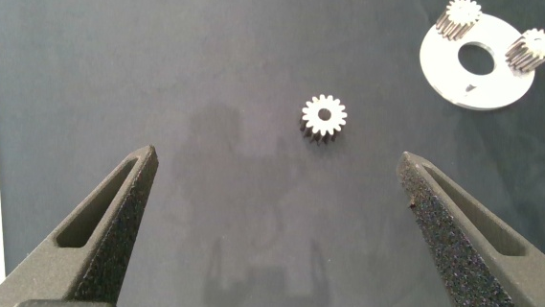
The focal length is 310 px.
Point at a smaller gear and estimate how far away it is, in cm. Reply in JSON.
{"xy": [323, 117], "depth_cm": 37.0}
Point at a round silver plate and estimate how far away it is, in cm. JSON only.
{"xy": [478, 92], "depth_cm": 38.5}
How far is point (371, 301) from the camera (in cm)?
33.1
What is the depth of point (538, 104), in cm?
38.6
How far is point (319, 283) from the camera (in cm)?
33.7
